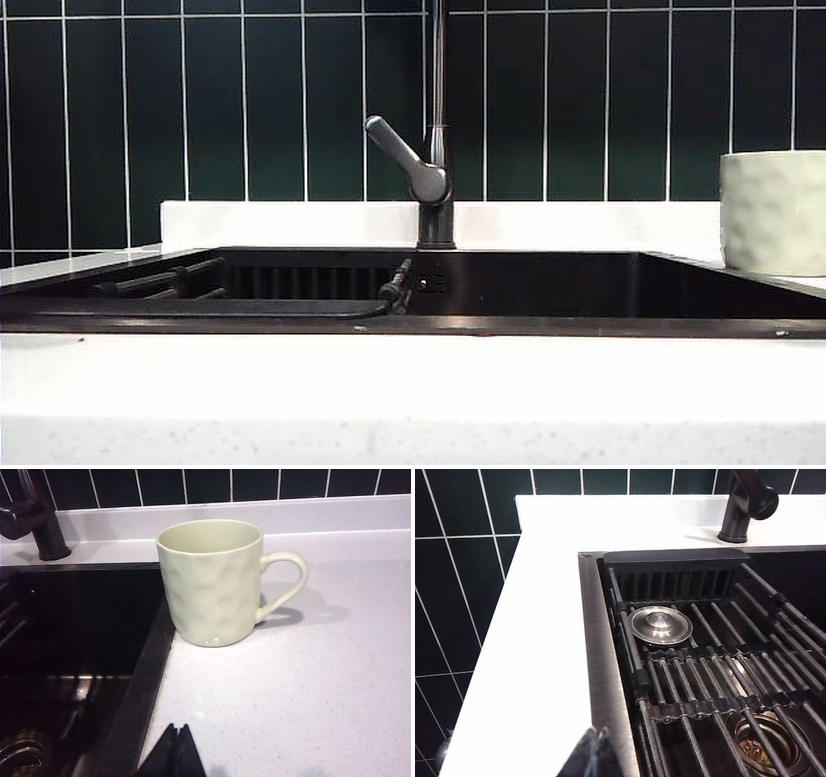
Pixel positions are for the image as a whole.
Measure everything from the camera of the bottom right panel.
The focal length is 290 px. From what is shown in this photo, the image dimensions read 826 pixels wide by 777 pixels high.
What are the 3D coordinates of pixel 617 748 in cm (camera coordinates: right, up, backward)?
(-0.5, -7.3, -17.1)

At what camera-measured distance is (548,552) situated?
422mm

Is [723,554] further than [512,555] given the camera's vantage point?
No

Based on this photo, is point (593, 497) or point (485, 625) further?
point (485, 625)

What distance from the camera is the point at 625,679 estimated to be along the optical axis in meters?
0.251

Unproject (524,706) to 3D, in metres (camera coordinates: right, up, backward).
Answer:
(-0.068, -0.055, -0.197)

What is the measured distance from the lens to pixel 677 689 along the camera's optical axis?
314mm

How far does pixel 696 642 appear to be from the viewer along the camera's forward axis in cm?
38.8

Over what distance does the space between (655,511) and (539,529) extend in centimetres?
20.2

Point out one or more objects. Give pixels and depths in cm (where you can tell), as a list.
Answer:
- round metal strainer lid [659, 625]: 36.6 cm
- drain [765, 751]

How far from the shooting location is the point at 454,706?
684 mm

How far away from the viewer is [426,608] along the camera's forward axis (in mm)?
540

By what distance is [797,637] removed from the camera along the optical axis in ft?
1.048

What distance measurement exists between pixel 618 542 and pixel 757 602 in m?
0.226

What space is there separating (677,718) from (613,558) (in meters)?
0.228

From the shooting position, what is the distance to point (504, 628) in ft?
0.874

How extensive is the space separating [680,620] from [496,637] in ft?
0.745

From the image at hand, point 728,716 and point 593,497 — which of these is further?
point 593,497
